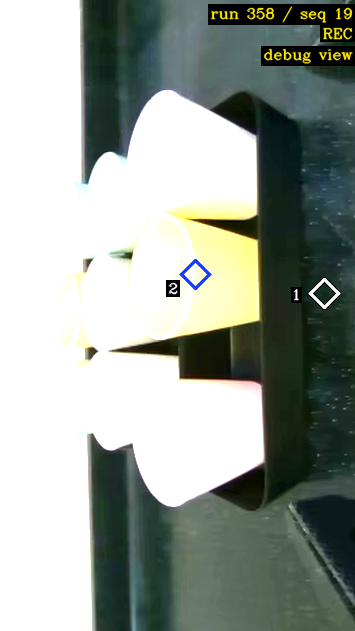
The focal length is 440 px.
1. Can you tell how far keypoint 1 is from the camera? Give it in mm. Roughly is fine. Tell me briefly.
About 274 mm from the camera.
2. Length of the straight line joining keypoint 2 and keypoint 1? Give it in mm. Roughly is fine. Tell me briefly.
About 91 mm.
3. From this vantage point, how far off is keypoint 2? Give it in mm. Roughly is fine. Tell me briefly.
It's roughly 240 mm from the lens.
